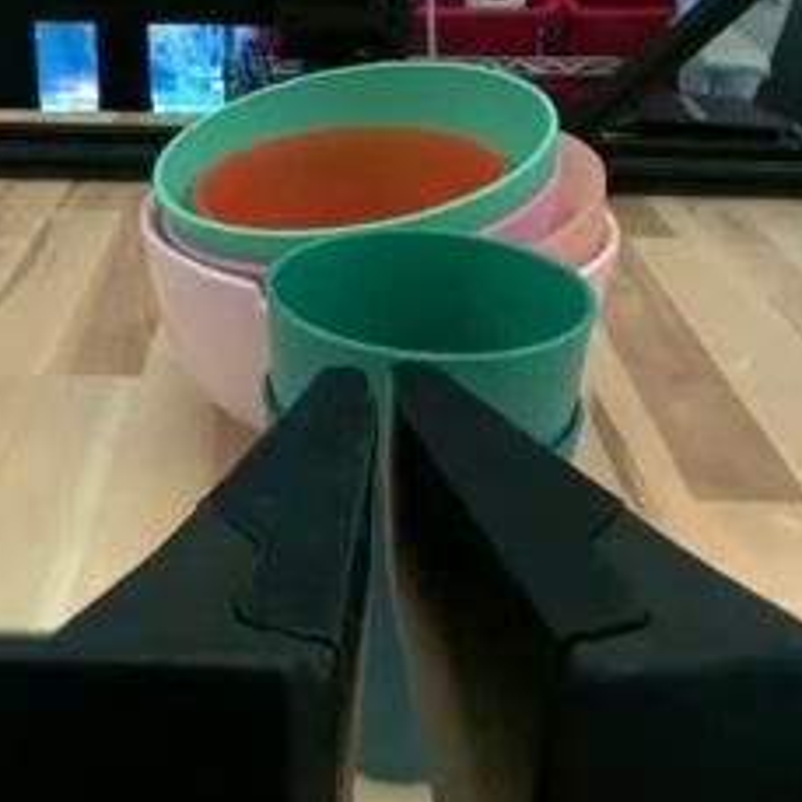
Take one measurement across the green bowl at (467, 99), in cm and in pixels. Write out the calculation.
Actual span ≈ 15.1 cm
Edges: (155, 189), (559, 126)
Span in pixels = sqrt((559 - 155)^2 + (189 - 126)^2) = 409 px
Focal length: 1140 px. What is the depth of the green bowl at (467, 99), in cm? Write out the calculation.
Distance = focal length * actual span / span in pixels = 1140 * 15.1 / 409 = 42.1 cm
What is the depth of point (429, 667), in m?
0.084
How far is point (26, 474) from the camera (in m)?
0.431
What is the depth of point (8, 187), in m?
0.758
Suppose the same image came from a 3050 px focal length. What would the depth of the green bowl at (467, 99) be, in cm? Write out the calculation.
Distance = focal length * actual span / span in pixels = 3050 * 15.1 / 409 = 112.6 cm
